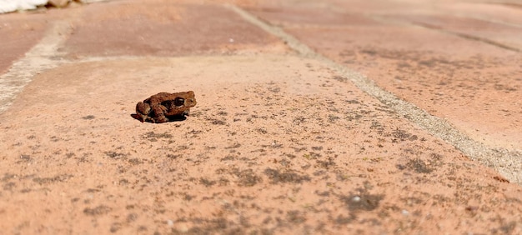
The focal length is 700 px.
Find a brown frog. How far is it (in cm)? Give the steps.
Pixel: (165, 107)
Edges: (131, 115), (195, 100)
Apparent size = √((195 − 131)² + (115 − 100)²) = 66 px
Physical size ≈ 1.7 cm
Depth = focal length × physical size ÷ apparent size = 700 × 1.7 ÷ 66 = 18.0 cm
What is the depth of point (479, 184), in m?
0.16
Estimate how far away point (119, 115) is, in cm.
18.3
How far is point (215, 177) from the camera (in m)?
0.16
